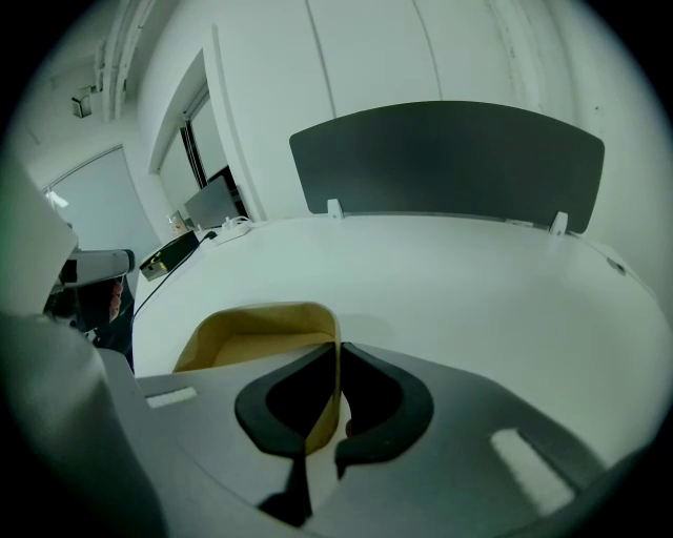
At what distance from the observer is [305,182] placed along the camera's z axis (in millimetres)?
422

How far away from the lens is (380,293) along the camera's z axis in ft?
0.652

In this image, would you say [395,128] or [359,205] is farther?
[359,205]

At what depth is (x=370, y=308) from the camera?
0.605 ft

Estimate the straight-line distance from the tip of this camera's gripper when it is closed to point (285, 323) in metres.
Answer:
0.070

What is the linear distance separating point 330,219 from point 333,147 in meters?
0.195

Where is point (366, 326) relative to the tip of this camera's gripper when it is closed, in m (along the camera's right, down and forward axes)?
(0.038, 0.013, 0.060)

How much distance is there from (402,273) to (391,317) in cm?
7.7

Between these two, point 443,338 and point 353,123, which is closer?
point 443,338

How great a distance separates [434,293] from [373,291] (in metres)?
0.078

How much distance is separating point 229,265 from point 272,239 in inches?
5.45

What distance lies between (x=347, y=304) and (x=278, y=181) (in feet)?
1.994

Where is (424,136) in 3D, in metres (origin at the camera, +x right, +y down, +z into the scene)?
(0.174, -0.263, 0.242)

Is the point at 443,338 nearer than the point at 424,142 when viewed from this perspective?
Yes

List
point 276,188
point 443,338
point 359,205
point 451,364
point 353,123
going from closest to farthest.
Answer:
point 451,364 → point 443,338 → point 353,123 → point 359,205 → point 276,188

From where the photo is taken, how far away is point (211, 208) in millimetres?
731

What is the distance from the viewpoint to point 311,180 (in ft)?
1.349

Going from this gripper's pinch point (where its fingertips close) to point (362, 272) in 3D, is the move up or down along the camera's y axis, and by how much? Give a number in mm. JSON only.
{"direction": "up", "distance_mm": 43}

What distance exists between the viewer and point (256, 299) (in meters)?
0.236

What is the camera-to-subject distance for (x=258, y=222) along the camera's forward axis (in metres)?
0.638

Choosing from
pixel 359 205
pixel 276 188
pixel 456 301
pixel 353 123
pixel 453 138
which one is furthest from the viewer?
pixel 276 188

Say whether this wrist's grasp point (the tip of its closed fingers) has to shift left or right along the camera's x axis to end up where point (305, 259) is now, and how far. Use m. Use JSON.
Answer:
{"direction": "left", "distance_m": 0.056}

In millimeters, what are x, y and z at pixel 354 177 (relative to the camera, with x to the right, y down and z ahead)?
(42, -221, 361)

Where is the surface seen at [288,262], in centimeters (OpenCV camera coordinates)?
(-9.9, -0.8, 31.0)

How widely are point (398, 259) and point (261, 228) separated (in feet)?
1.672

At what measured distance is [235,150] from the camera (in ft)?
1.756

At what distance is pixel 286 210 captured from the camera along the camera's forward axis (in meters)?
0.654
